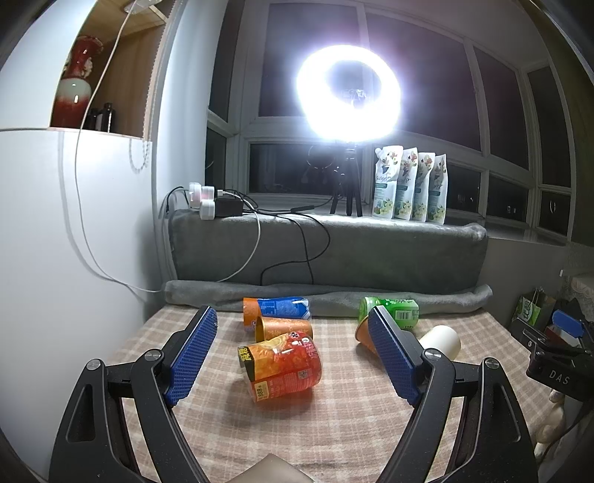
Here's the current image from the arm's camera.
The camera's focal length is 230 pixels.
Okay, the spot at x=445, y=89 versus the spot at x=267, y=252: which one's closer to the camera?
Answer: The spot at x=267, y=252.
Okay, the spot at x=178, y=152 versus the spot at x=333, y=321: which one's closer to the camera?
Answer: The spot at x=333, y=321.
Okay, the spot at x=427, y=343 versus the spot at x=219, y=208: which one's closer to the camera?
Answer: The spot at x=427, y=343.
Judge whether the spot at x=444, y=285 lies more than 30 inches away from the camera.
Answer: No.
